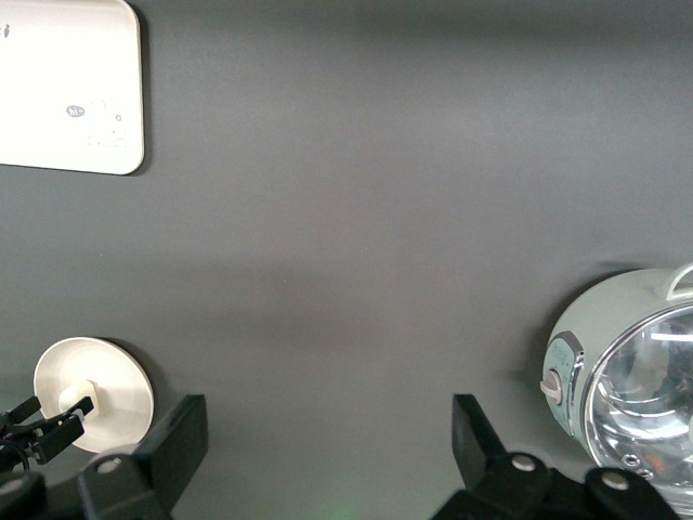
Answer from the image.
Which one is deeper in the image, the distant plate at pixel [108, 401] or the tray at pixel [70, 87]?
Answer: distant plate
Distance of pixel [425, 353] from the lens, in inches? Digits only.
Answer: 23.3
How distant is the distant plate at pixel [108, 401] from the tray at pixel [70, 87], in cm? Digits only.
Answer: 47.4
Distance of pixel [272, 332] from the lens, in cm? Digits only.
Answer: 61.2
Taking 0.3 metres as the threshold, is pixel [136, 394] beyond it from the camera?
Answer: yes
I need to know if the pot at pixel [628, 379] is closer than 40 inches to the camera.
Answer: yes
